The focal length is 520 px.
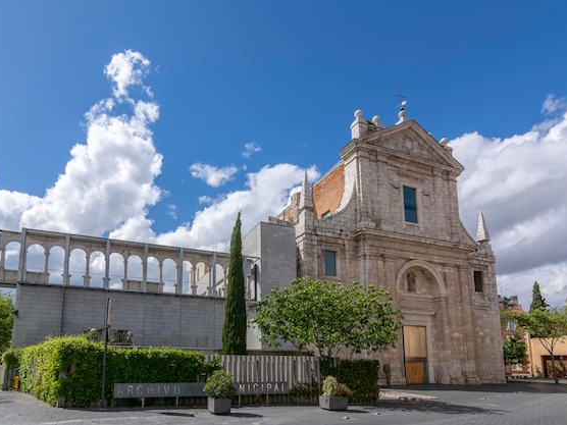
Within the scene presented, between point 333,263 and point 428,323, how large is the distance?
8281 millimetres

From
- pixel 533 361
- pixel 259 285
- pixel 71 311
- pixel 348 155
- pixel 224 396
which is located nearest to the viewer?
pixel 224 396

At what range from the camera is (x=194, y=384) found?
18403mm

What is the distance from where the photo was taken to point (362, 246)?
33749mm

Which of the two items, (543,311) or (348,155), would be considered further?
(543,311)

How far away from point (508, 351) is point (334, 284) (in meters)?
43.8

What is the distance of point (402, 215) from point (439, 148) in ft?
22.4

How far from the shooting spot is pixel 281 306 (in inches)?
875

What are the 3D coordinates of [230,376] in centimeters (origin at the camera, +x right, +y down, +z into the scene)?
(-181, 565, 1783)

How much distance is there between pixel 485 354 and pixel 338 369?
2044cm

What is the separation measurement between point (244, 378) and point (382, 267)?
16331mm

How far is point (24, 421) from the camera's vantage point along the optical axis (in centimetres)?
1387

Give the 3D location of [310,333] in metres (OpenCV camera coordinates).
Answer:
(1.10, 4.95, 21.15)

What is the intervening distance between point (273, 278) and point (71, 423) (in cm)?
1808

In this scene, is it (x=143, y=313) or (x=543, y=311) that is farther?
(x=543, y=311)

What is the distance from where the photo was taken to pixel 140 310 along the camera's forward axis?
2766 centimetres

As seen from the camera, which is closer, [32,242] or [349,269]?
[32,242]

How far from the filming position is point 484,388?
32198 mm

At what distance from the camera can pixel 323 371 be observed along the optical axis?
21.4 m

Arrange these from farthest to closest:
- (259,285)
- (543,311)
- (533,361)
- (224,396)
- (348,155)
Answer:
(533,361) → (543,311) → (348,155) → (259,285) → (224,396)

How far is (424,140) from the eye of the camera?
128ft

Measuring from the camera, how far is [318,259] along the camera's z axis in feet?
108

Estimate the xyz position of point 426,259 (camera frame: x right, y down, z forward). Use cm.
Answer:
(992, 325, 3596)
